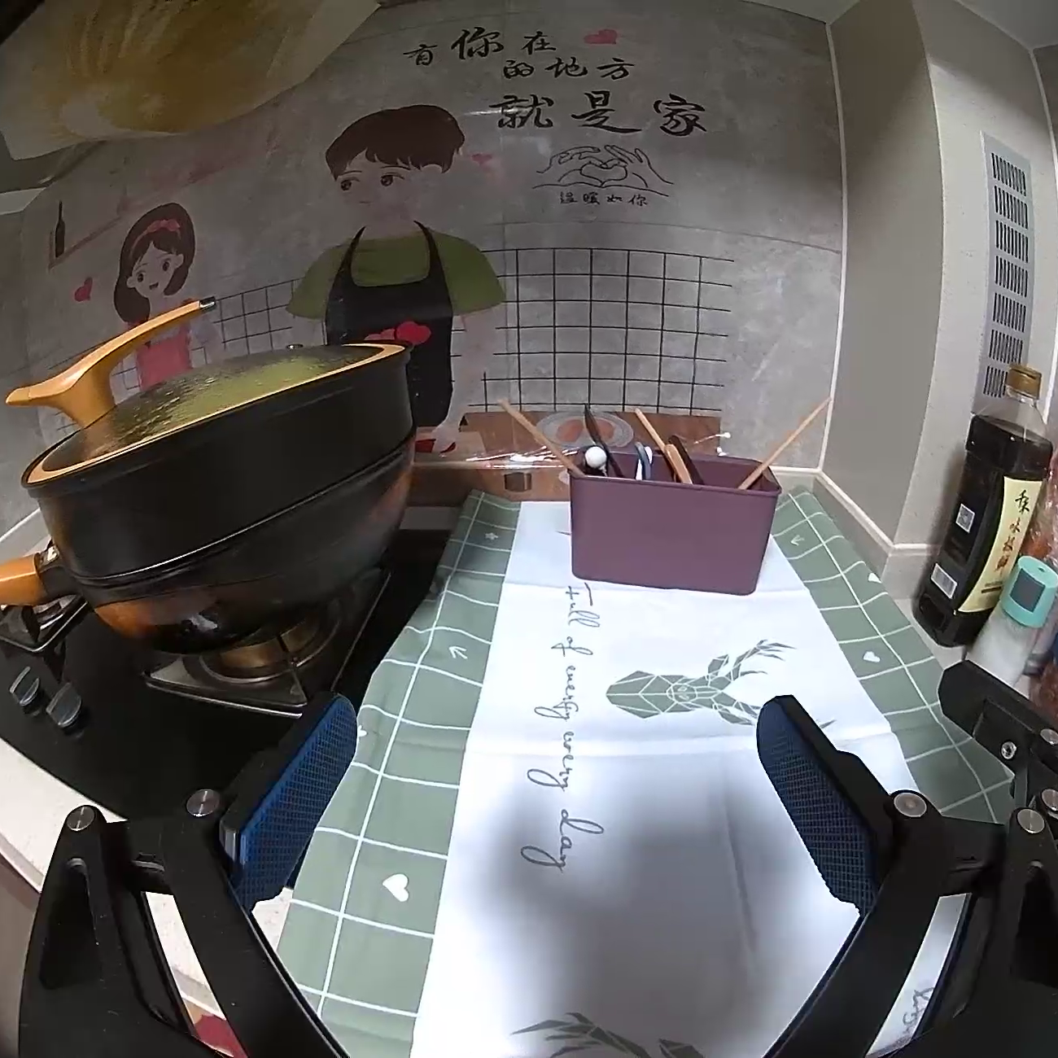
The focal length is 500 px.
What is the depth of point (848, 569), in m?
0.459
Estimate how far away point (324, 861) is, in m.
0.213
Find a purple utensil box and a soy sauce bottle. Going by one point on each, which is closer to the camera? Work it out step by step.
Purple utensil box: at (663, 531), depth ≈ 43.6 cm
Soy sauce bottle: at (961, 582), depth ≈ 34.0 cm
Comparison: 34.0 < 43.6
Answer: soy sauce bottle
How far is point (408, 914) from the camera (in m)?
0.200
